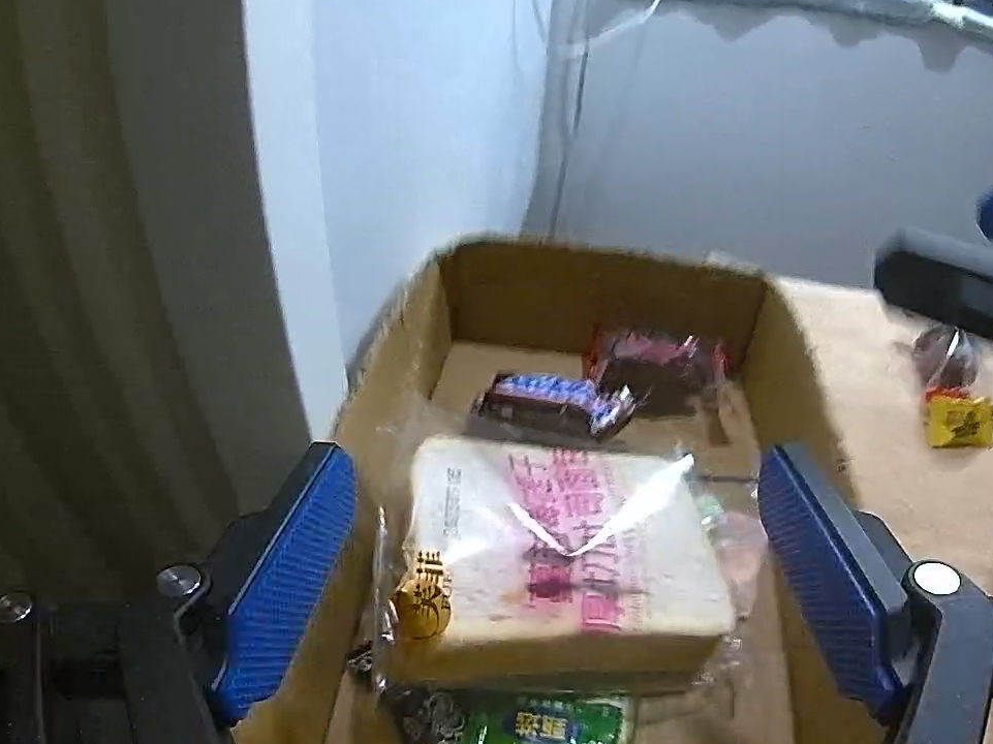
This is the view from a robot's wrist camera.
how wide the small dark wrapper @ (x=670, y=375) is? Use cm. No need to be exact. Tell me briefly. For the small dark wrapper @ (x=670, y=375), the width is 4 cm.
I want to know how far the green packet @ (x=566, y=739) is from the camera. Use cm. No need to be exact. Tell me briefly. The camera is separated from the green packet @ (x=566, y=739) by 15 cm.
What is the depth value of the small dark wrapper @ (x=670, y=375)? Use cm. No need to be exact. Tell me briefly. Measured from the camera, the small dark wrapper @ (x=670, y=375) is 28 cm away.
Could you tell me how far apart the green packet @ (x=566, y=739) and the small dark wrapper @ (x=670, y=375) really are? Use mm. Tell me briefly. The distance from the green packet @ (x=566, y=739) to the small dark wrapper @ (x=670, y=375) is 166 mm.
